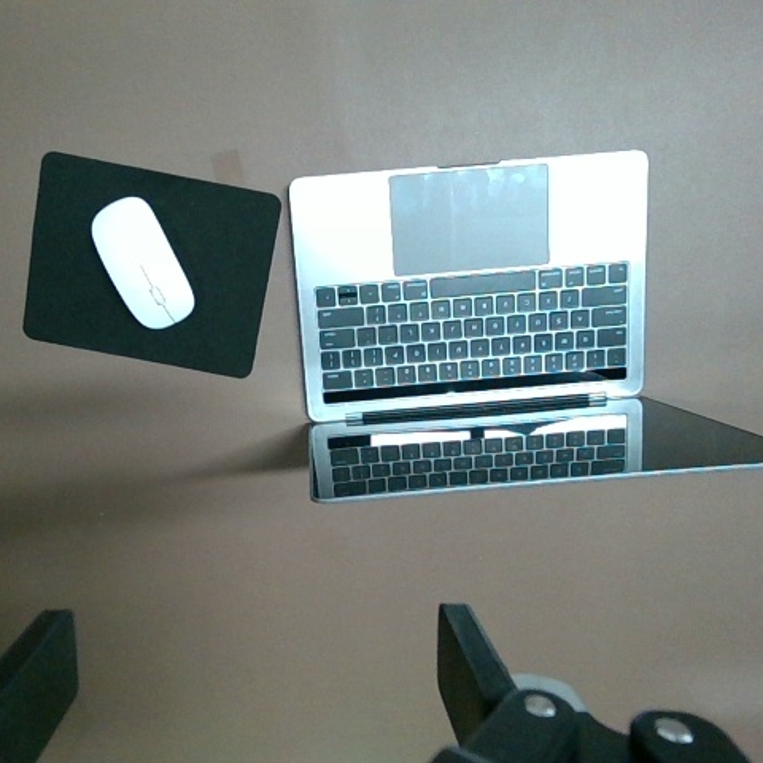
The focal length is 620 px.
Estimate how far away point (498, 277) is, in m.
0.532
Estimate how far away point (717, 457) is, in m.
0.375
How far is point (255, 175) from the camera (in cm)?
52.1
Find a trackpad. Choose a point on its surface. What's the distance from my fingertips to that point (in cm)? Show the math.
Where the fingertips would meet: at (260, 621), depth: about 16.4 cm
Trackpad: at (458, 218), depth: about 52.2 cm
Forward = object depth - fingertip depth = 52.2 - 16.4 = 35.8 cm
Right of the fingertips: about 14.6 cm
Down from the fingertips: about -20.6 cm
Distance = sqrt(forward^2 + right^2 + down^2) = sqrt(35.8^2 + 14.6^2 + (-20.6)^2) = 43.8 cm
